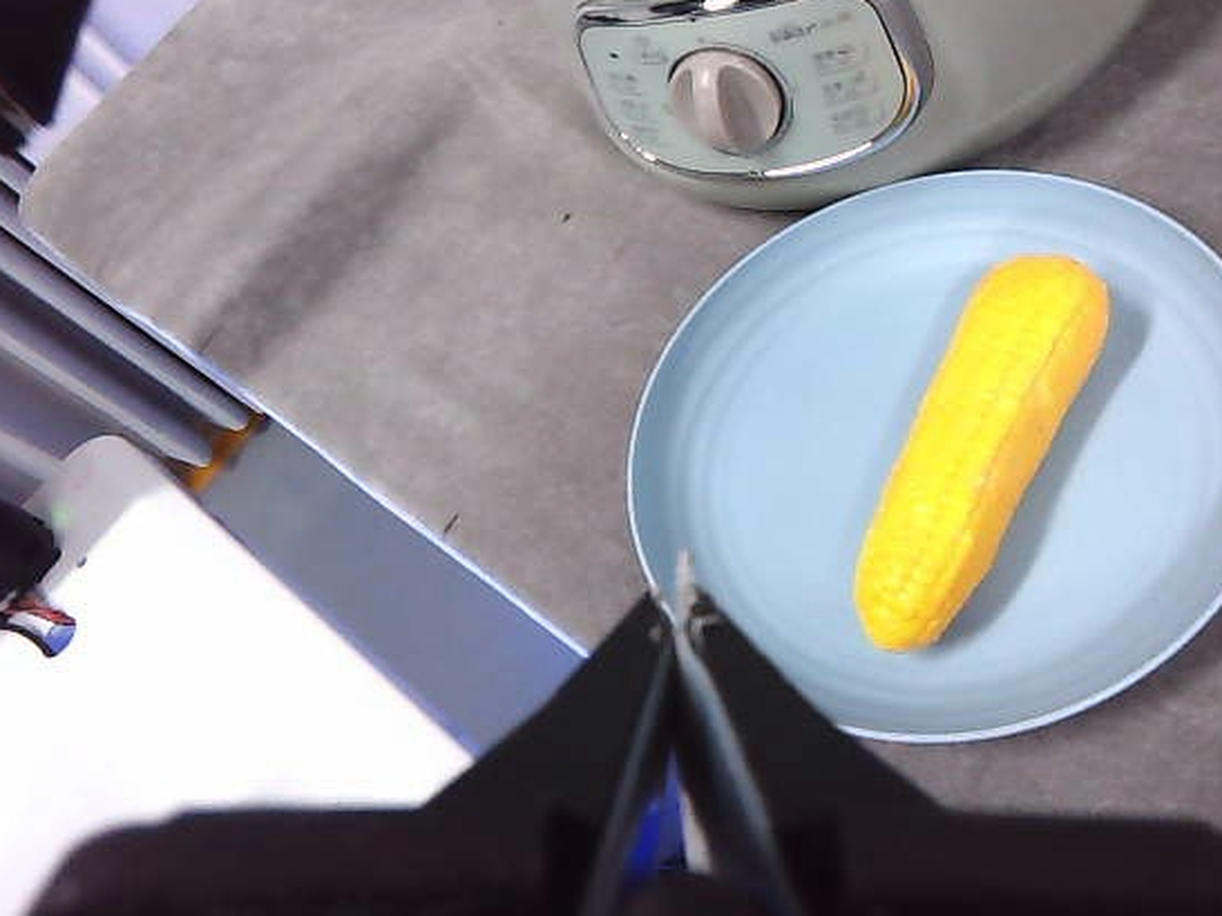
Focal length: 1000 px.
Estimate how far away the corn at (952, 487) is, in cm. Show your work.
Actual size ≈ 12.9 cm
Opposite edges: (876, 641), (1066, 259)
Size in the image = √((1066 - 876)² + (641 - 259)²) = 427 px
Distance = focal length × actual size / size in the image = 1000 × 12.9 / 427 = 30.2 cm
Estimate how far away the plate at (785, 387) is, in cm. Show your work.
Actual size ≈ 19.6 cm
Opposite edges: (735, 267), (1206, 623)
Size in the image = √((1206 - 735)² + (623 - 267)²) = 590 px
Distance = focal length × actual size / size in the image = 1000 × 19.6 / 590 = 33.2 cm
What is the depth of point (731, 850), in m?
0.09
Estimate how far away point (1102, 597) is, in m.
0.28
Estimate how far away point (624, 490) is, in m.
0.38
